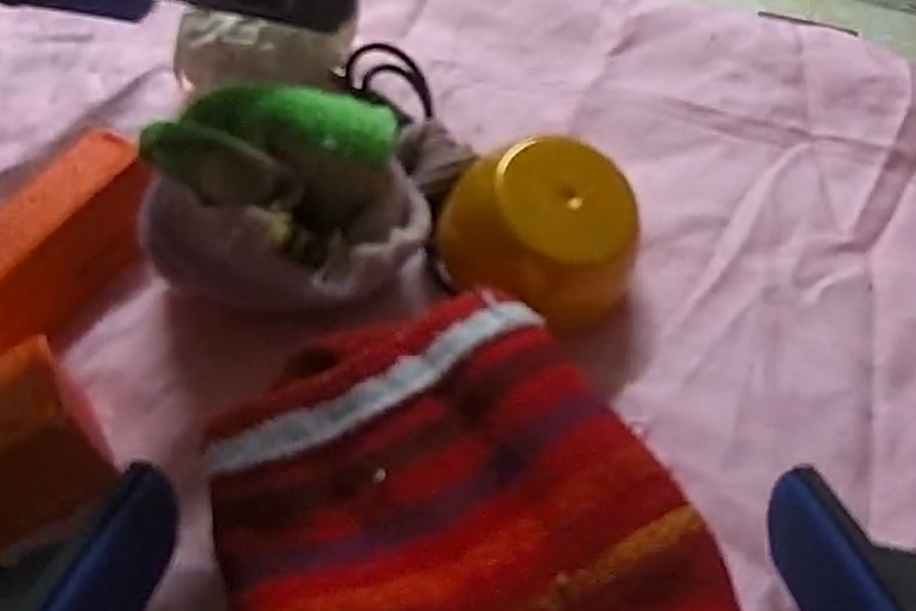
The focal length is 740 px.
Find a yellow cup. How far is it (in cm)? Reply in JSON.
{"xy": [541, 222], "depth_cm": 13.7}
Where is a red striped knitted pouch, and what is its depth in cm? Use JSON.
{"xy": [461, 568], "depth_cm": 10.4}
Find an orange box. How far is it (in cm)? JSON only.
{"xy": [23, 276], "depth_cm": 14.1}
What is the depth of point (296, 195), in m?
0.141
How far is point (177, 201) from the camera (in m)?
0.133
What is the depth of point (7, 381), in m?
0.118
